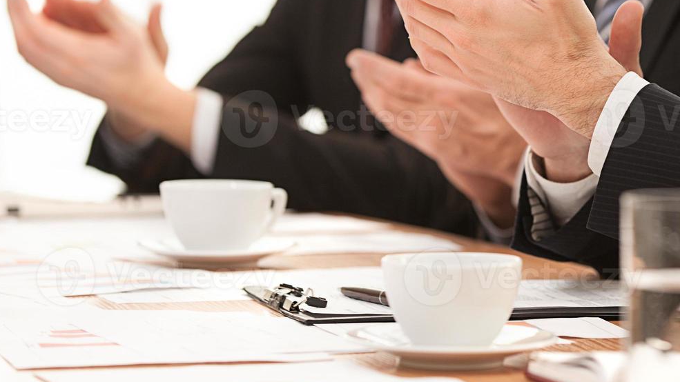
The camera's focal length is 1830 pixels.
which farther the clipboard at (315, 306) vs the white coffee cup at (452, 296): The clipboard.
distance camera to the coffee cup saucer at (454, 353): 3.9 feet.
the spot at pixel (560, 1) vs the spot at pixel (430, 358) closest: The spot at pixel (430, 358).
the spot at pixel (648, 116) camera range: 4.6 feet.
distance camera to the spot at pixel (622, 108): 4.7 feet.
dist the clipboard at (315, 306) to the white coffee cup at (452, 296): 0.8 feet.
